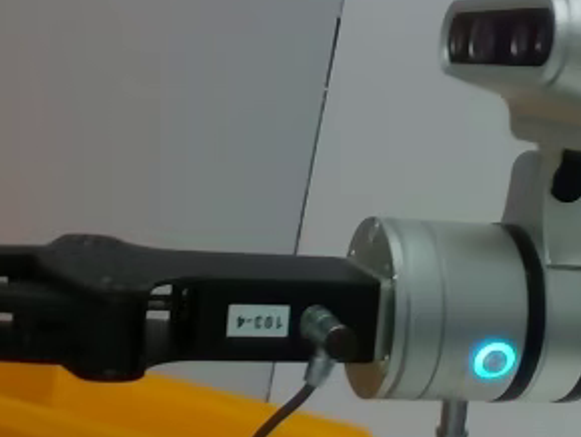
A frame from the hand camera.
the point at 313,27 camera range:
87.7 cm
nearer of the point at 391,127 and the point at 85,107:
The point at 85,107
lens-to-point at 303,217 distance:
91.1 cm
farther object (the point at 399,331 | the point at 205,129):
The point at 205,129
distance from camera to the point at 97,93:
67.9 cm
